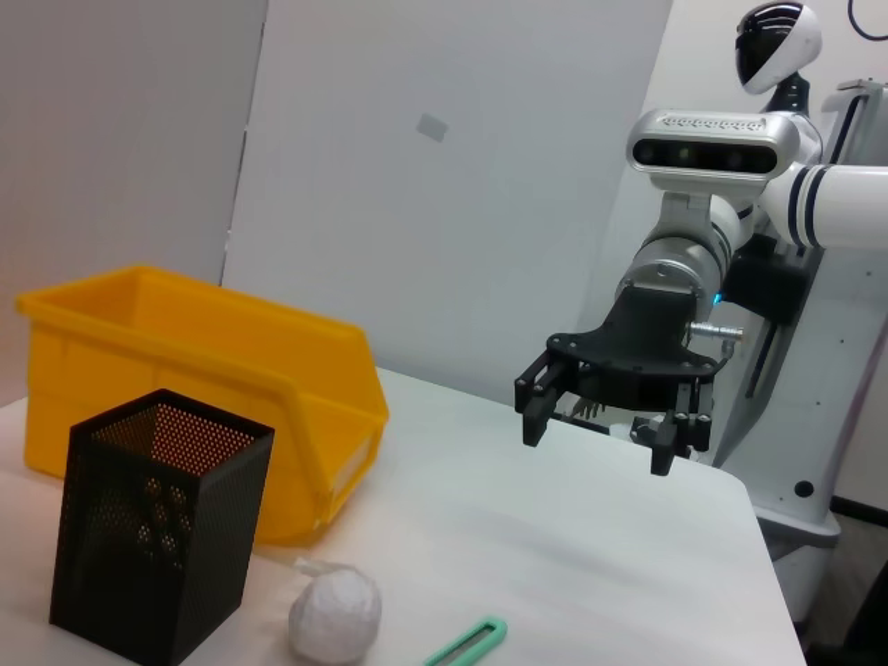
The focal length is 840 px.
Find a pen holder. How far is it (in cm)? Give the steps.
Position in the image: (164, 479)
Edge pixels: (61, 509), (250, 547)
Size in the image = √((250 - 61)² + (547 - 509)²) = 193 px
Real size ≈ 9.7 cm
Distance from the camera = focal length · real size / size in the image = 840 · 9.7 / 193 = 42.2 cm
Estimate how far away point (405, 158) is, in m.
0.897
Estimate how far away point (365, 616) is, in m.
0.440
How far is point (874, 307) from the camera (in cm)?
201.8
